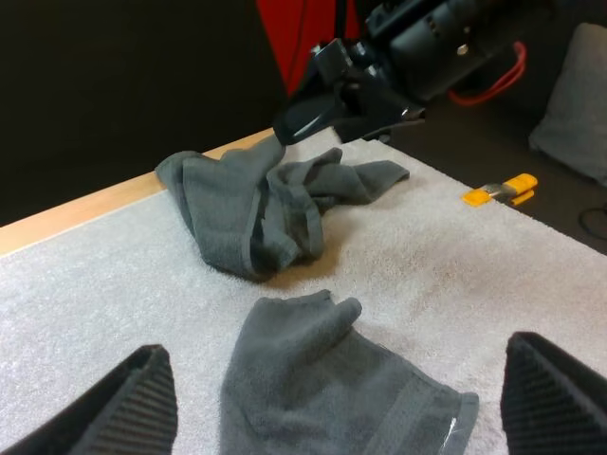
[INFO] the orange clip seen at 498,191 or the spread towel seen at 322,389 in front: The spread towel
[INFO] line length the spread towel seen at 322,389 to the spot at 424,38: 12 inches
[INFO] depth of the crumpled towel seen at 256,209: 26 inches
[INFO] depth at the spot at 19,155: 42 inches
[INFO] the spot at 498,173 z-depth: 50 inches
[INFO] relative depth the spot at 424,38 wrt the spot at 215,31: -38 inches
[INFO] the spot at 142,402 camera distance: 3 inches
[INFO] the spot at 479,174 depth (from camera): 50 inches
